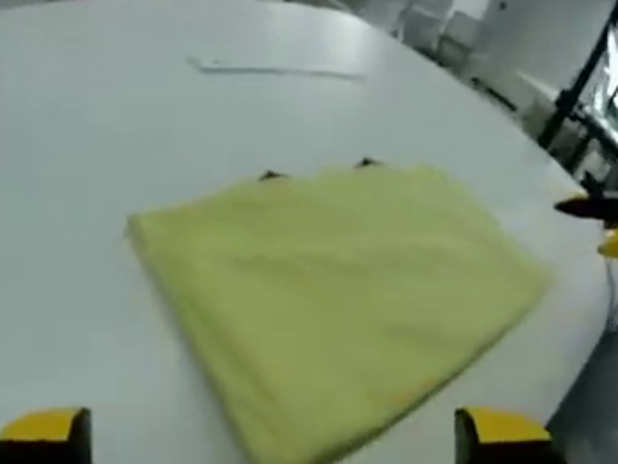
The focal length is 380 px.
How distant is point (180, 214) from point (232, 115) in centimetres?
18.3

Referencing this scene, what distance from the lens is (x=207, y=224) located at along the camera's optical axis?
0.267 m

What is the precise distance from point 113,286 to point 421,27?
374.1 centimetres

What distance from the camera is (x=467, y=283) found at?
12.60 inches

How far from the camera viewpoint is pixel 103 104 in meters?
0.361

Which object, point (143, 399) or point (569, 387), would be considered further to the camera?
point (569, 387)

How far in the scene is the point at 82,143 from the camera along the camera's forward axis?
0.994 feet

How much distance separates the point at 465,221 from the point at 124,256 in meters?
0.337

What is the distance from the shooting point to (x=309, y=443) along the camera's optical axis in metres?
0.182

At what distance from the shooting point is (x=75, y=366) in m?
0.169

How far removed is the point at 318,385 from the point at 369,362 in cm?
4.1

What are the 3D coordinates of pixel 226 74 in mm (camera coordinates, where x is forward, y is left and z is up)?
(491, 112, 225)

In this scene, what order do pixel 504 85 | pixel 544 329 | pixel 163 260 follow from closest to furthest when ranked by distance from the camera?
pixel 163 260 < pixel 544 329 < pixel 504 85

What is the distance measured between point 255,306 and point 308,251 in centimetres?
6.8

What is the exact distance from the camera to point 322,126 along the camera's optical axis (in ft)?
1.478

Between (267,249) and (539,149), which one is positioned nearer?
(267,249)

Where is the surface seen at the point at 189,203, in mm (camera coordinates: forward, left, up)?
(283, 93, 23)

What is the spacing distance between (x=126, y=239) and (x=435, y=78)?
84.2cm

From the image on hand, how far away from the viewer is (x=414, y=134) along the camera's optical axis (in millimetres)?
520

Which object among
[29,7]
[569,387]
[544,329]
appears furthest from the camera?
[29,7]

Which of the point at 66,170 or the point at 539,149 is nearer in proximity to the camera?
the point at 66,170

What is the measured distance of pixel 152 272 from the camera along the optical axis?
0.759 ft

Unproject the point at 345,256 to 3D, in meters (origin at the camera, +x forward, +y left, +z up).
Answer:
(0.294, -0.029, -0.019)
